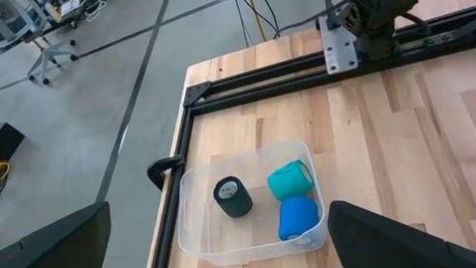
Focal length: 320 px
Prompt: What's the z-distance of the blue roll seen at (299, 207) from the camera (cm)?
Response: ~43.1cm

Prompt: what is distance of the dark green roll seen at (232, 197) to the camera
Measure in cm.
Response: ~46.8cm

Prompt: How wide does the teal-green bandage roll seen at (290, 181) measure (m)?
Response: ~0.061m

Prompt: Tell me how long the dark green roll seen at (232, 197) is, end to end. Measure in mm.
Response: ~64mm

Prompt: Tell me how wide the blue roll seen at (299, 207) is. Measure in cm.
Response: ~4.8cm

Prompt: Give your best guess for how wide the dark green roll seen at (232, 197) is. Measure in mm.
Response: ~44mm

